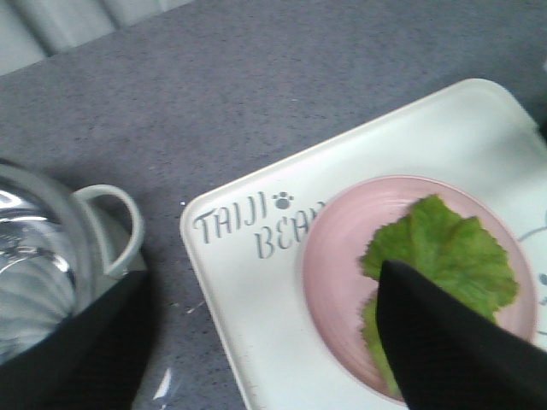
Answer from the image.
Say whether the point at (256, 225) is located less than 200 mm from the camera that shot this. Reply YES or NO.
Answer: NO
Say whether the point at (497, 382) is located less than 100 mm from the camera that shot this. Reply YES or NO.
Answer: YES
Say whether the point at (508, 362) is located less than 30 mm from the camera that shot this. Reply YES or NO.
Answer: NO
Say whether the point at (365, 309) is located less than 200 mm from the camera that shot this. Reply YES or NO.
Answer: NO
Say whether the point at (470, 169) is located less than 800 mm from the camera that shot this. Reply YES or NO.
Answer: YES
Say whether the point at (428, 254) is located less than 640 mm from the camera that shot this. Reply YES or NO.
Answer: YES
